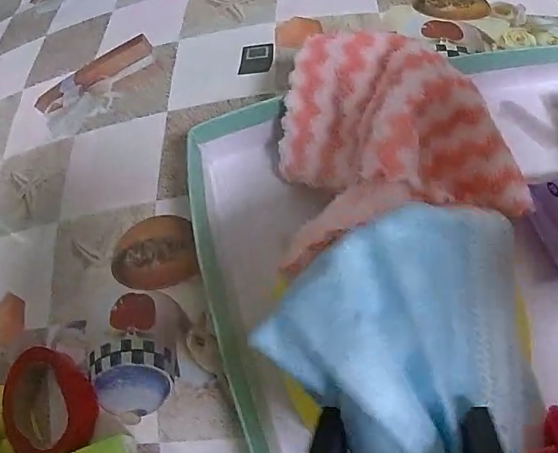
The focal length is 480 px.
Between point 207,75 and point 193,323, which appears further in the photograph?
point 207,75

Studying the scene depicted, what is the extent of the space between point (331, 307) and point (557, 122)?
20.2cm

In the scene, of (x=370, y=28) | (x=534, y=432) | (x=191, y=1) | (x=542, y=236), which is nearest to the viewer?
(x=534, y=432)

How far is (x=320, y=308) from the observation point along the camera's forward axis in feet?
0.369

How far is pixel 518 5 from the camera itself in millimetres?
278

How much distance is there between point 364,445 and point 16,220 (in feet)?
0.852

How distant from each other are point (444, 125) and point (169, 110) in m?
0.167

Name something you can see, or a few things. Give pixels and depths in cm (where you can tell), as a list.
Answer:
- red tape ring (48,402)
- orange-and-white striped cloth (394,126): 17.0 cm
- teal-rimmed tray (206,249): 20.5 cm
- light blue face mask (394,310): 11.0 cm

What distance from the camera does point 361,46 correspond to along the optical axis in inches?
8.26

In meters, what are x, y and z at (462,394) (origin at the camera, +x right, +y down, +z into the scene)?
(0.045, 0.042, 0.107)

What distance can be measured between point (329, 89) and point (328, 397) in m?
0.148

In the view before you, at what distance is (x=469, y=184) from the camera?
18.8 cm

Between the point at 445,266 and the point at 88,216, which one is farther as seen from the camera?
the point at 88,216

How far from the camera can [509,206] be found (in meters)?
0.186

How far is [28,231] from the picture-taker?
0.265m

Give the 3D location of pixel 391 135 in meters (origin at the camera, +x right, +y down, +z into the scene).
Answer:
(0.040, -0.034, 0.169)

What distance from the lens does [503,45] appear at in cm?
26.4

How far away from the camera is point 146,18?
327 mm
